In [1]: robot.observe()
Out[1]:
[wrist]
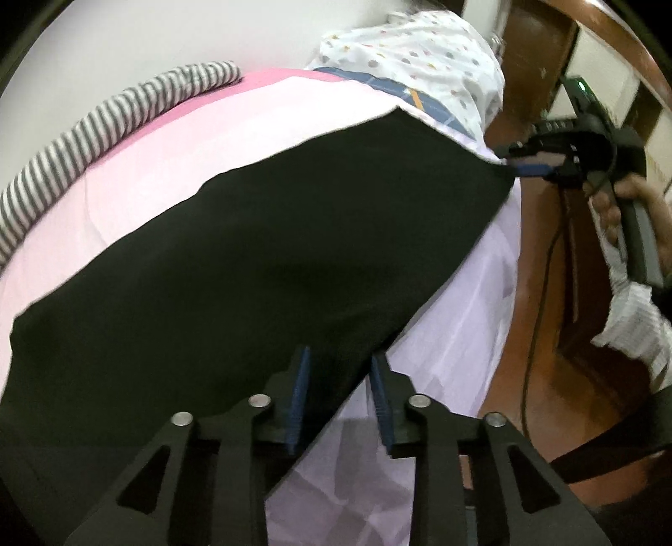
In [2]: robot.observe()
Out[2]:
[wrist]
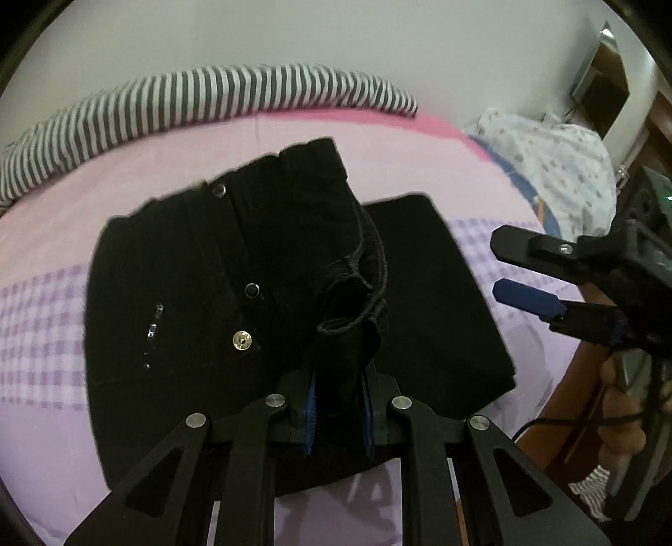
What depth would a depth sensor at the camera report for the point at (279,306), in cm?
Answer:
The depth is 13.0 cm.
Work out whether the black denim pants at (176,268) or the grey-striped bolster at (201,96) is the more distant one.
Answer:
The grey-striped bolster is further away.
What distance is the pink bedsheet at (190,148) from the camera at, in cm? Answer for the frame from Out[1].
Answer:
Roughly 23.7 cm from the viewpoint.
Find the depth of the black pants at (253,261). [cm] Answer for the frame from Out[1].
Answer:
It's about 14.9 cm away.
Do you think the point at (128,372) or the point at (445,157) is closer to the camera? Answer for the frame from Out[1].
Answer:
Looks like the point at (128,372).
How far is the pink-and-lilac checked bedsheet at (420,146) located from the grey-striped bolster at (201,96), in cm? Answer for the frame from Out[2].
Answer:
Looks like 35.9 cm.
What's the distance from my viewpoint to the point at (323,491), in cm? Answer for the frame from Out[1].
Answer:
Estimated at 9.9 cm.
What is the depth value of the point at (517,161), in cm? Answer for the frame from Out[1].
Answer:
Approximately 23.6 cm.
